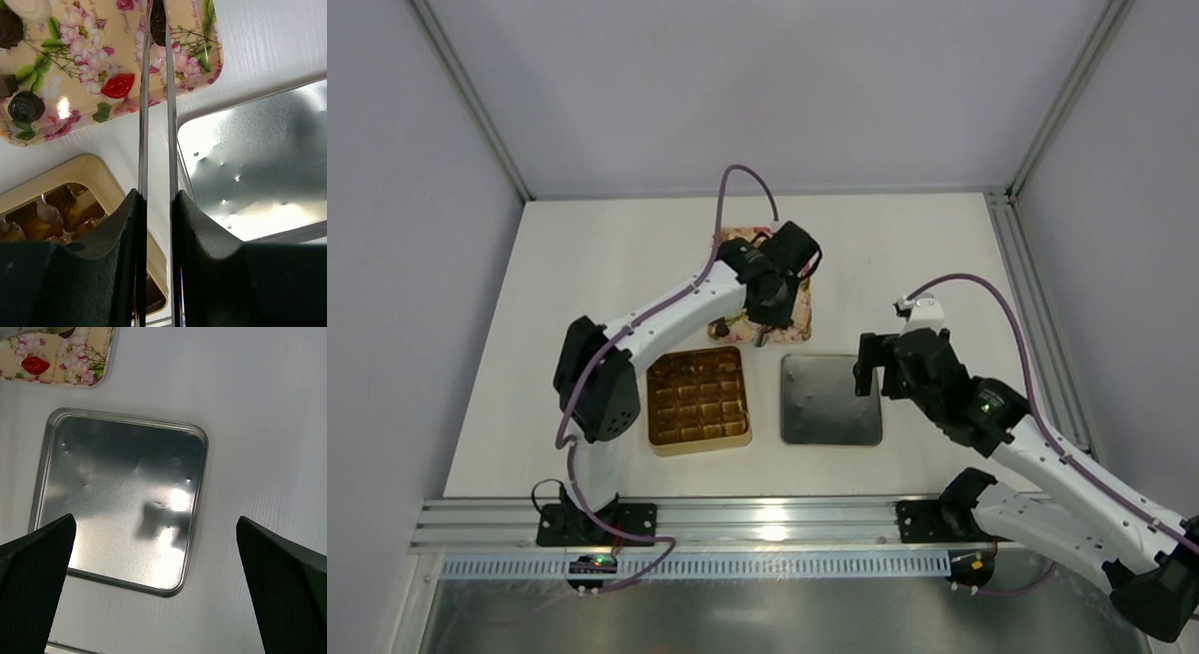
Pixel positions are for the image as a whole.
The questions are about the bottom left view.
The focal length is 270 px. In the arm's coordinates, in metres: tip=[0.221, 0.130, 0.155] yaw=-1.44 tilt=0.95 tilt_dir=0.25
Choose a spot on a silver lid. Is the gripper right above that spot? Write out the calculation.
Silver lid: at (118, 497)
Going straight down, the gripper lands at: (179, 515)
Gap right in the picture ≈ -0.068 m
Gap up in the picture ≈ 0.019 m
Picture right, in the arm's axes = (cos(yaw), sin(yaw)) = (cos(-1.44), sin(-1.44)) = (0.130, -0.991)
Picture up, in the arm's axes = (-sin(yaw), cos(yaw)) = (0.991, 0.130)
Move = gap right * picture right + gap up * picture up = -0.068 * (0.130, -0.991) + 0.019 * (0.991, 0.130) = (0.010, 0.070) m
New position = tip + move = (0.221, 0.130) + (0.010, 0.070) = (0.231, 0.200) m
Distance to move = sqrt(0.010^2 + 0.070^2) = 0.071 m
Lined up (within 0.02 m)? 0.071 >= 0.02, so no
